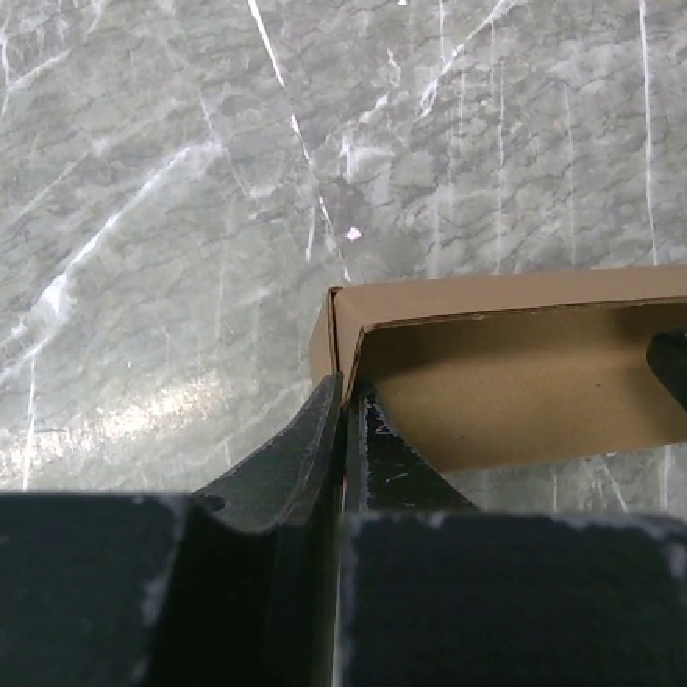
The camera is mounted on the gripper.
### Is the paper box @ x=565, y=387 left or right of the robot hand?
right

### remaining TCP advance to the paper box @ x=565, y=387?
1.2 cm

